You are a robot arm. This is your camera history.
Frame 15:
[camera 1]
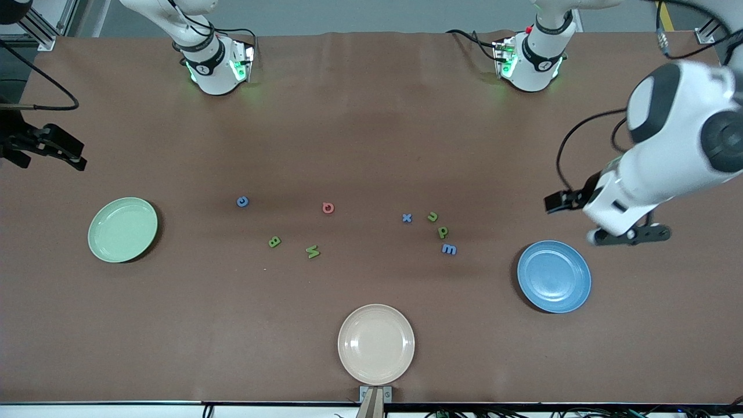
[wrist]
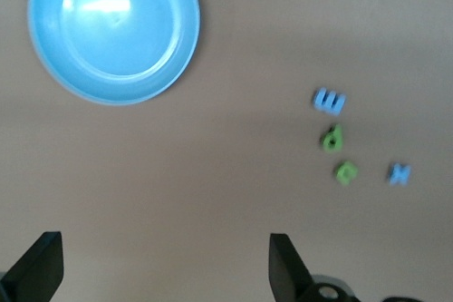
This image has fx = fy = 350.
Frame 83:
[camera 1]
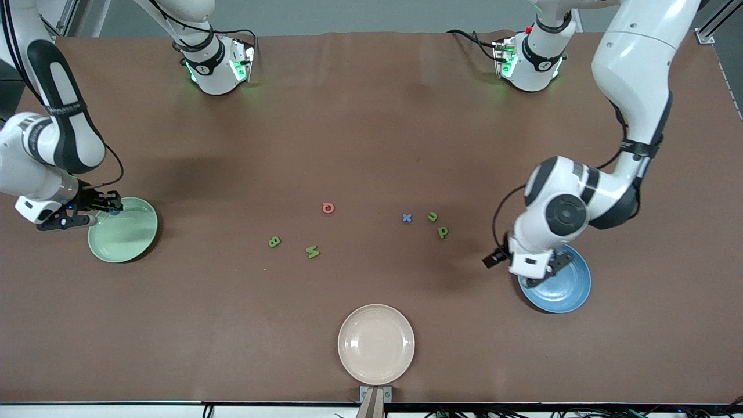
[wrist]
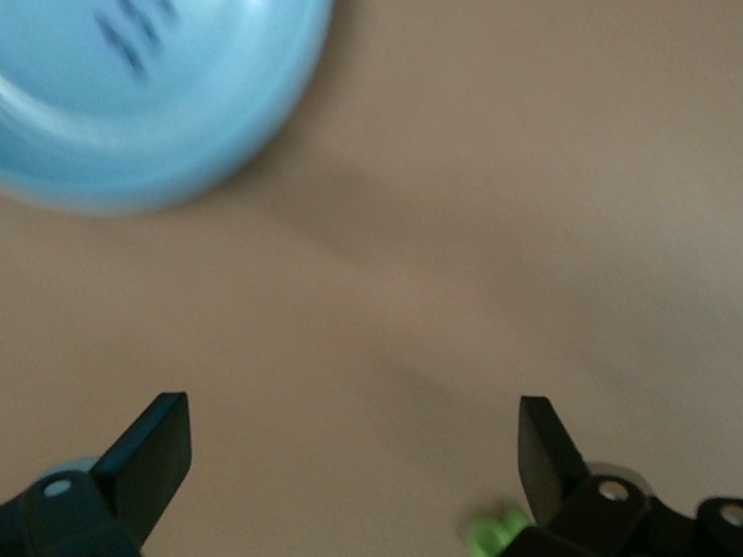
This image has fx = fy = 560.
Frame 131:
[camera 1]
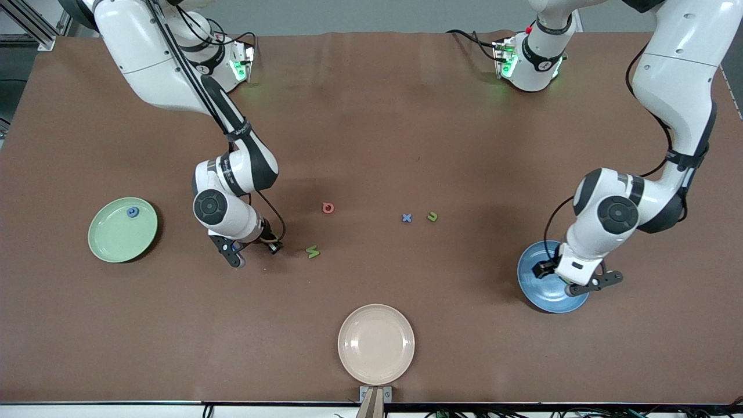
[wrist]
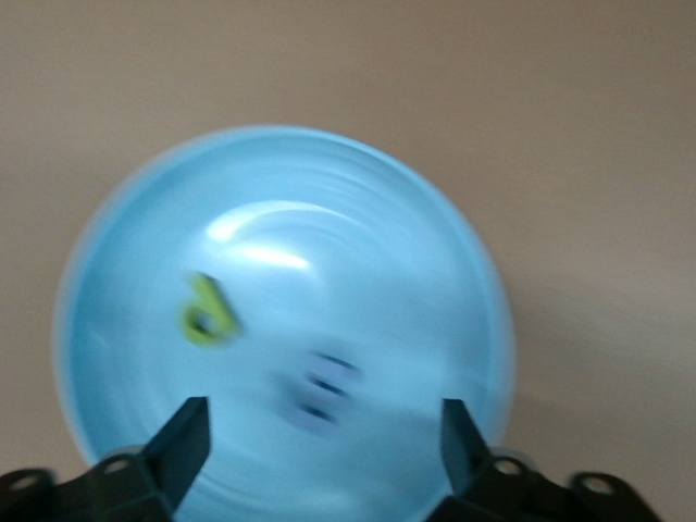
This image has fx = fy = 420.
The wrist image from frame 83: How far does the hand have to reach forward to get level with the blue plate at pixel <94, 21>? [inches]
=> 3.0 inches
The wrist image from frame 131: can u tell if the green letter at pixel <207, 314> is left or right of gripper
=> Left
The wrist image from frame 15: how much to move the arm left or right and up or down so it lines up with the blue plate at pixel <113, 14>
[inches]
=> Left: 3.2 inches, up: 6.6 inches
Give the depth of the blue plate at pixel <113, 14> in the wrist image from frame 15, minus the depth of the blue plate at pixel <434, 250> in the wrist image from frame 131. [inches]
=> 9.2 inches
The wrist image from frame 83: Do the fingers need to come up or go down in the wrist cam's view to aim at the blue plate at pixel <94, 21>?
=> Up
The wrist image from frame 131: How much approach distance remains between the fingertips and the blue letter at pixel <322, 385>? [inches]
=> 1.6 inches
